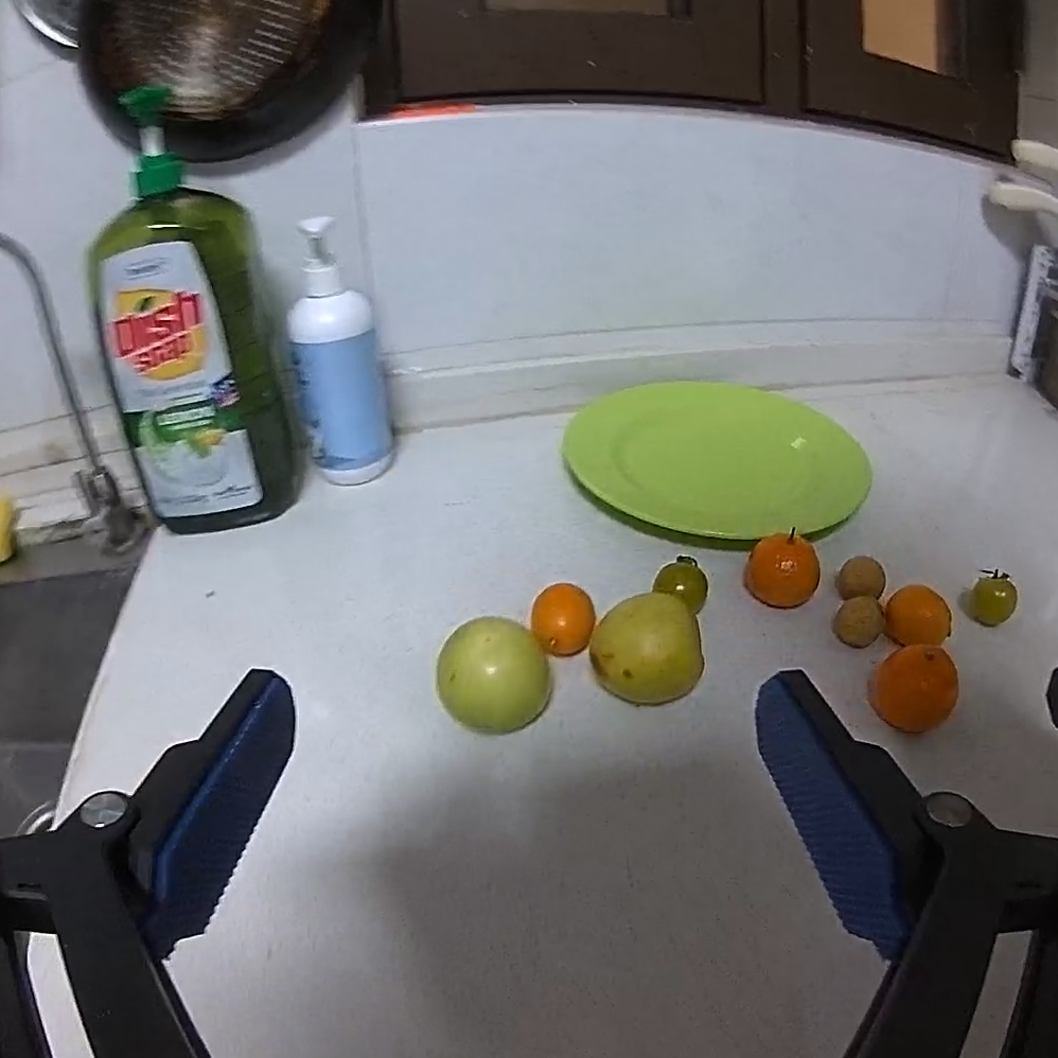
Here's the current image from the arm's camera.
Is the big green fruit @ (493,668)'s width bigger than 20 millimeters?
yes
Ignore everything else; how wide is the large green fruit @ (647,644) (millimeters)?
47 millimeters
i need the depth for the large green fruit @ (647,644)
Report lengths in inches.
10.4 inches
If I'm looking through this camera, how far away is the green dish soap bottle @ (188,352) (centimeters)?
34.4 centimeters
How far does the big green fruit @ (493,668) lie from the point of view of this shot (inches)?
10.2 inches
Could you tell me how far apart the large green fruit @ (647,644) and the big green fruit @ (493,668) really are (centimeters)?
6.4 centimeters
